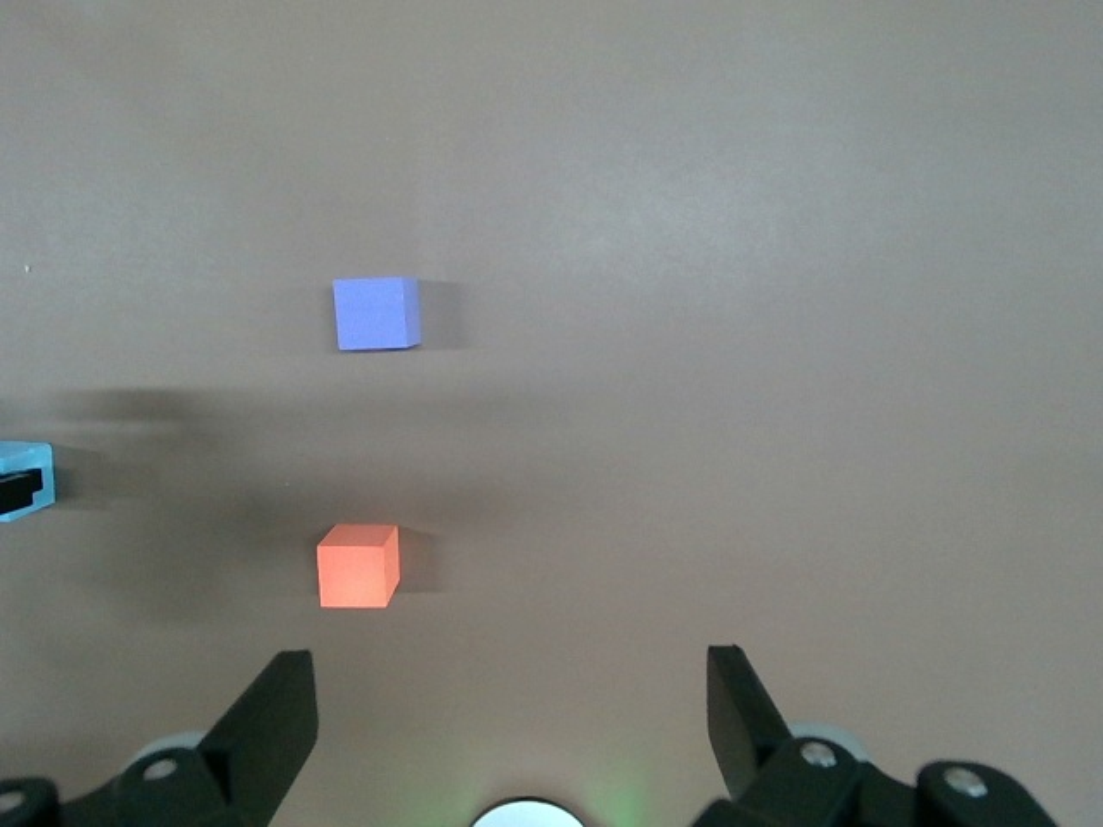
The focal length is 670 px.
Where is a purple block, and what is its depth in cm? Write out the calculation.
Pixel: (374, 310)
Edges: (377, 278), (377, 350)
Size in the image = 350 − 278 = 72 px
True size ≈ 6.1 cm
Distance from the camera = focal length × true size / size in the image = 670 × 6.1 / 72 = 56.8 cm
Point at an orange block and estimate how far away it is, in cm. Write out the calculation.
Pixel: (357, 565)
Edges: (358, 526), (358, 609)
Size in the image = 609 − 526 = 83 px
True size ≈ 7.8 cm
Distance from the camera = focal length × true size / size in the image = 670 × 7.8 / 83 = 63.0 cm
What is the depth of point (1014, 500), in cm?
65.7
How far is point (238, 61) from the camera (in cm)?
58.6
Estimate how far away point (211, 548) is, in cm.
67.6
